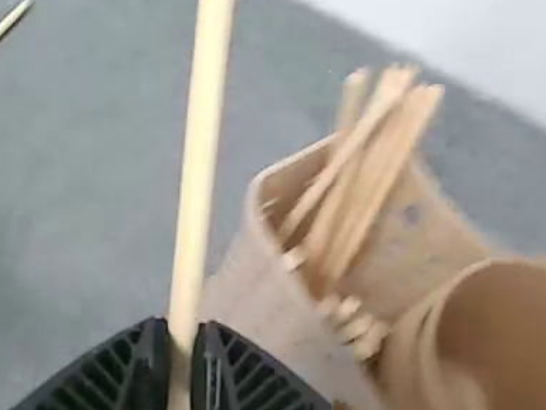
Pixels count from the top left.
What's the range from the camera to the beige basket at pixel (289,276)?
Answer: About 22.2 cm
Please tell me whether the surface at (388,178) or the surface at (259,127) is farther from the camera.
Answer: The surface at (259,127)
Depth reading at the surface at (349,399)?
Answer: About 22.4 cm
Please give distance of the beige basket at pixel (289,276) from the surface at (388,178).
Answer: About 6.6 cm
